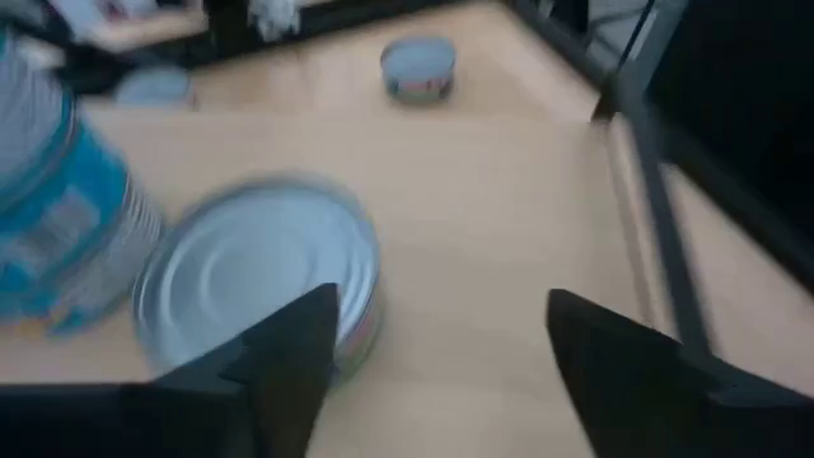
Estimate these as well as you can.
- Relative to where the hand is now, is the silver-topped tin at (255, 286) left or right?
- Left.
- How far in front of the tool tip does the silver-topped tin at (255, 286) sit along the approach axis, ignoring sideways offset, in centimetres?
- Approximately 2.6 cm.
